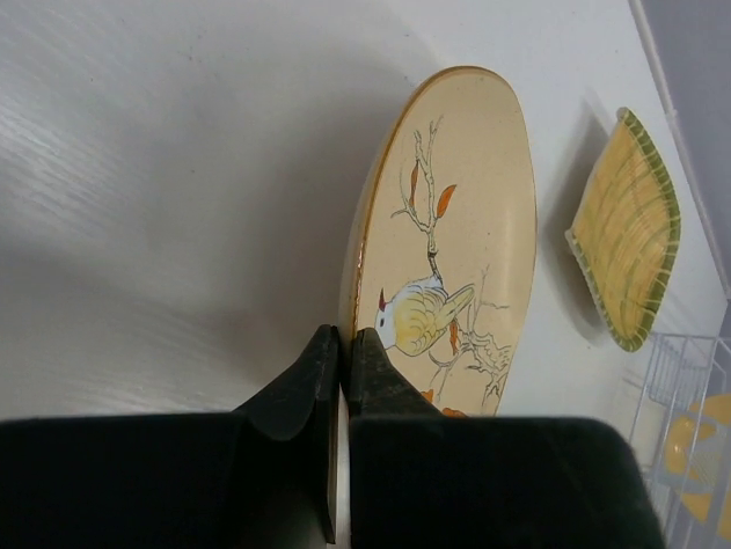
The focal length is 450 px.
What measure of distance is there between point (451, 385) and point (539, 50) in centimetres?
24.5

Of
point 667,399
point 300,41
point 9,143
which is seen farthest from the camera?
point 667,399

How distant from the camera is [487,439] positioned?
3.2 cm

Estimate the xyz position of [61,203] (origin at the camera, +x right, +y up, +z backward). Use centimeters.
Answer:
(-10.1, 2.4, -15.0)

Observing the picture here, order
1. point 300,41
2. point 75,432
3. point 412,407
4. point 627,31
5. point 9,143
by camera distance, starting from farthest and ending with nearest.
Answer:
1. point 627,31
2. point 300,41
3. point 9,143
4. point 412,407
5. point 75,432

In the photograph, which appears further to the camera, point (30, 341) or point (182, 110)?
point (182, 110)

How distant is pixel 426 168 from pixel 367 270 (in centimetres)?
5.4

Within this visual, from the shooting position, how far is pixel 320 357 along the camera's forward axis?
109 mm

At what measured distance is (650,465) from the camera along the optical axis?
634 millimetres

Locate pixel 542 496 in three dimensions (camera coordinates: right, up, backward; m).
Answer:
(0.012, -0.015, -0.030)

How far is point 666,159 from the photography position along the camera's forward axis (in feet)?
1.673

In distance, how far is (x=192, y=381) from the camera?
188 millimetres

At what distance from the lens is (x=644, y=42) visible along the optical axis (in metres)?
0.447

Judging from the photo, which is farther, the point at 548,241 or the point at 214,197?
the point at 548,241

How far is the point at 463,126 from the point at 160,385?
0.167 meters

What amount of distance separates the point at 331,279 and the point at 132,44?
126mm

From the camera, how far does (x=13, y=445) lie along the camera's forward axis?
0.032 metres

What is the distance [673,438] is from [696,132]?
412 millimetres

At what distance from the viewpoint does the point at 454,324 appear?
9.02 inches

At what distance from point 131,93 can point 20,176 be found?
4.5 cm

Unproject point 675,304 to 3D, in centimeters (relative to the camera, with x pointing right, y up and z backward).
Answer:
(43.3, -4.1, -62.2)

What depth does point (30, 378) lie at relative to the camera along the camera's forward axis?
0.495 ft

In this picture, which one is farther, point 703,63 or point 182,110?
point 703,63
